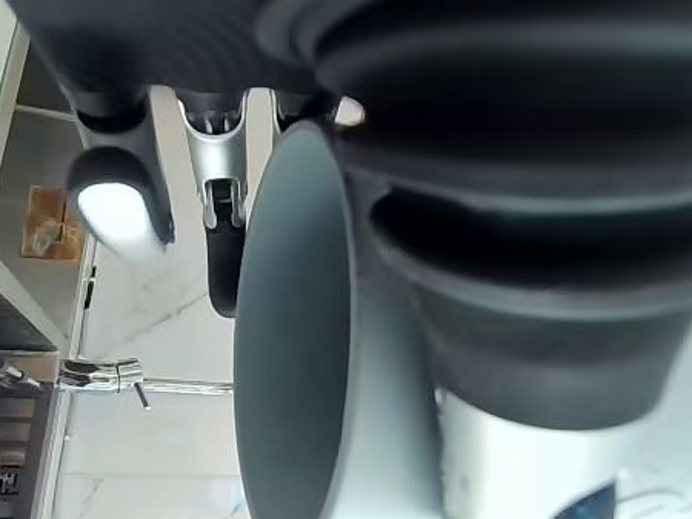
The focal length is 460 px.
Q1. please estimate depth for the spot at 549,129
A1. ~5.3 cm

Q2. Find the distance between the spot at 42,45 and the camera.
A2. ~7.4 cm

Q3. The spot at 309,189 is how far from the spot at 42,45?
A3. ~8.2 cm

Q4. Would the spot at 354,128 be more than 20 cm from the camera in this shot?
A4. No

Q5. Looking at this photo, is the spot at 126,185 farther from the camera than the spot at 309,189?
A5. No

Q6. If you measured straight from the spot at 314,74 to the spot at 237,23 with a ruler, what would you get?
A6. ~1.6 cm

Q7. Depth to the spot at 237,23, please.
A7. ~6.8 cm

